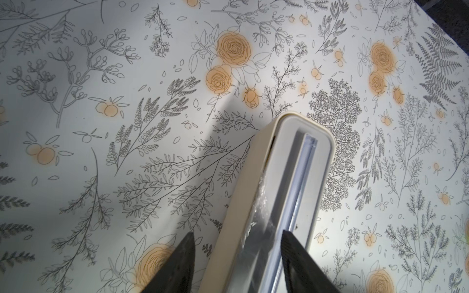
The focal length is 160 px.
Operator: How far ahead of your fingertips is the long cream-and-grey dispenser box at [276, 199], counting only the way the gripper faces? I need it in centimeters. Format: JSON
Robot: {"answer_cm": 2.2}
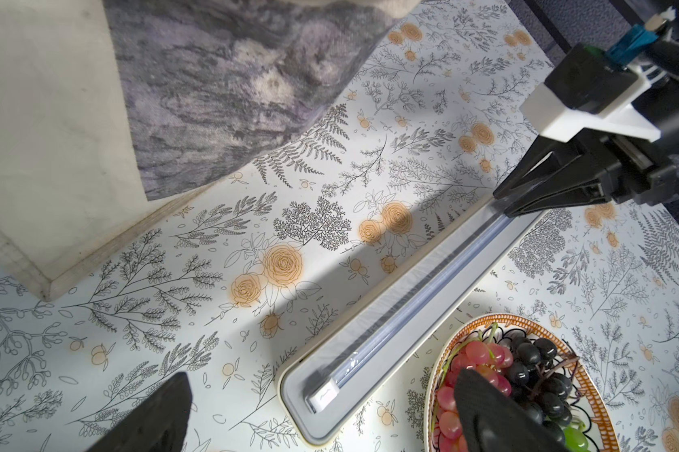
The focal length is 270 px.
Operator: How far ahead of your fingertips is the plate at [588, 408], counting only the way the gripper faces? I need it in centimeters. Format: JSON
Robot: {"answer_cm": 10.3}
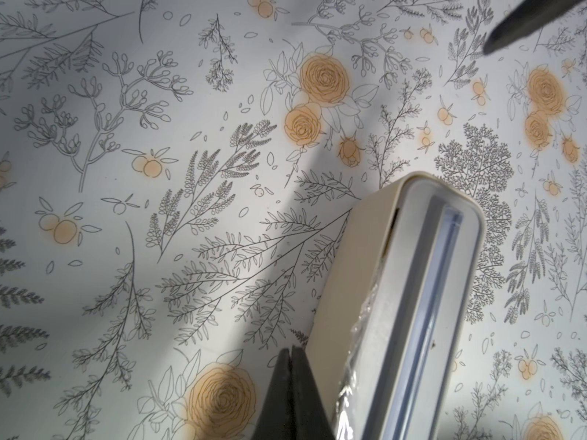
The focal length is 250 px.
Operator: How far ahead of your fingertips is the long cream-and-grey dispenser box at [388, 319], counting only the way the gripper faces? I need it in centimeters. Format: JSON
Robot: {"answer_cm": 1.8}
